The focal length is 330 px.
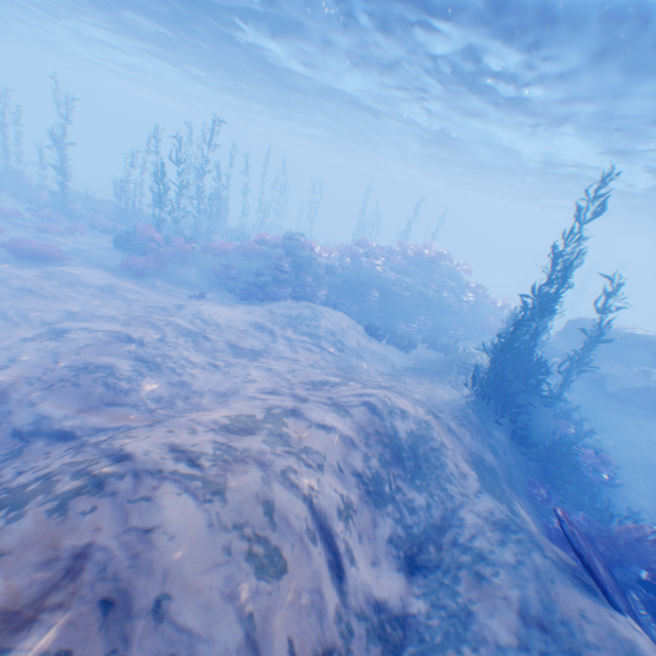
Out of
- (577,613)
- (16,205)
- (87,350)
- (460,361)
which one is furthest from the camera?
(16,205)

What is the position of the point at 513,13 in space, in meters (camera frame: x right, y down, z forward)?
(5.78, -9.82, 10.25)

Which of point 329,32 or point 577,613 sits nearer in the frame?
point 577,613

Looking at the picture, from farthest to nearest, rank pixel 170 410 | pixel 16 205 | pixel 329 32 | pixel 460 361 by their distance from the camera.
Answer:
pixel 16 205 > pixel 329 32 > pixel 460 361 > pixel 170 410

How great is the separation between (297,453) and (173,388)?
4.33 m

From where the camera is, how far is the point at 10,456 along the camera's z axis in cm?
520

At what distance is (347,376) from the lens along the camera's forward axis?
33.1 feet

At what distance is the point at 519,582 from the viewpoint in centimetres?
481

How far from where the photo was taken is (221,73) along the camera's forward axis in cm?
2748

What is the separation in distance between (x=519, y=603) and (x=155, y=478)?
5.14 metres

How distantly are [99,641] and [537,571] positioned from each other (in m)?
5.69

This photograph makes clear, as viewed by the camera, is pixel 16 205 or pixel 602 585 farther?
pixel 16 205

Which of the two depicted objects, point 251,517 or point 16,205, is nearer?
point 251,517

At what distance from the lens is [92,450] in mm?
3975

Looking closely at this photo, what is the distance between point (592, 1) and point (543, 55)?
11.0 feet

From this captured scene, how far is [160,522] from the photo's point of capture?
2.96 metres

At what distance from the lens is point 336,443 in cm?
548

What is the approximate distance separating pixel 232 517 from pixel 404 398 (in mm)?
5064

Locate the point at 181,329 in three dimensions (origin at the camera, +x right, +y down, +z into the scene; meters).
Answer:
(-4.71, 0.05, 10.57)

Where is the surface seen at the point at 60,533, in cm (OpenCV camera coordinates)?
(-221, 170, 272)

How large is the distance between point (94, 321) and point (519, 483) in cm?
1341

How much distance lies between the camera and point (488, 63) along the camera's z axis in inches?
534

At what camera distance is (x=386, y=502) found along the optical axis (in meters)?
5.51
